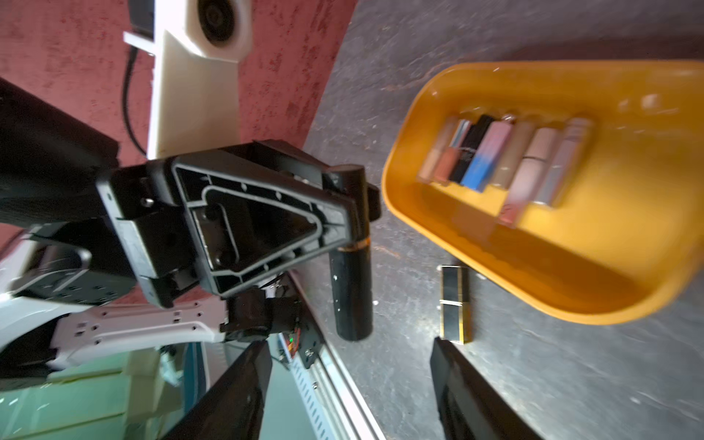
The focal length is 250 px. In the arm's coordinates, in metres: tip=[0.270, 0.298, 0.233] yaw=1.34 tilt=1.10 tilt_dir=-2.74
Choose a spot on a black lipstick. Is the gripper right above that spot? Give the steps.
Black lipstick: pixel (351, 290)
Going straight down, the gripper lands at: (528, 330)
Gap right in the image ≈ -0.007 m
Gap up in the image ≈ 0.023 m
Image right, in the arm's axes = (cos(yaw), sin(yaw)) = (cos(1.34), sin(1.34)) = (0.229, 0.973)
Image up, in the arm's axes = (-sin(yaw), cos(yaw)) = (-0.973, 0.229)
Move = gap right × image right + gap up × image up = -0.007 × (0.229, 0.973) + 0.023 × (-0.973, 0.229) = (-0.024, -0.002) m
Goal = tip + move = (0.270, 0.298) + (-0.024, -0.002) = (0.246, 0.296) m
Length of the move = √((-0.024)² + (-0.002)²) = 0.024 m
Lined up (within 0.02 m)? 0.024 ≥ 0.02, so no
